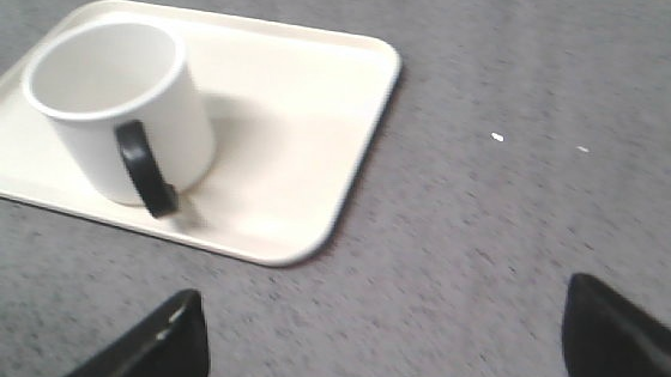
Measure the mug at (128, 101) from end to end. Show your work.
Real span ≈ 12.3 cm
Edges: (73, 29), (192, 183)
Span in the image = √((192 - 73)² + (183 - 29)²) = 195 px
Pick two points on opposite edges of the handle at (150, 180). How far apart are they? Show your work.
Real span ≈ 5.8 cm
Edges: (122, 123), (167, 213)
Span in the image = √((167 - 122)² + (213 - 123)²) = 101 px
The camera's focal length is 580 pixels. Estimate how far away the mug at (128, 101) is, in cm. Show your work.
Depth = focal length · real span / span in the image = 580 · 12.3 / 195 = 36.6 cm
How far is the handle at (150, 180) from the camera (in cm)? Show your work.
Depth = focal length · real span / span in the image = 580 · 5.8 / 101 = 33.3 cm
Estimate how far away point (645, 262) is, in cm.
34.3
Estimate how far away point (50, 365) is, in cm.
32.9
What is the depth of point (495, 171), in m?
0.398
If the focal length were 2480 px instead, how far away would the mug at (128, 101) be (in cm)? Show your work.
Depth = focal length · real span / span in the image = 2480 · 12.3 / 195 = 156.4 cm
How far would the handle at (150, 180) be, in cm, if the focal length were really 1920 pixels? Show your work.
Depth = focal length · real span / span in the image = 1920 · 5.8 / 101 = 110.3 cm
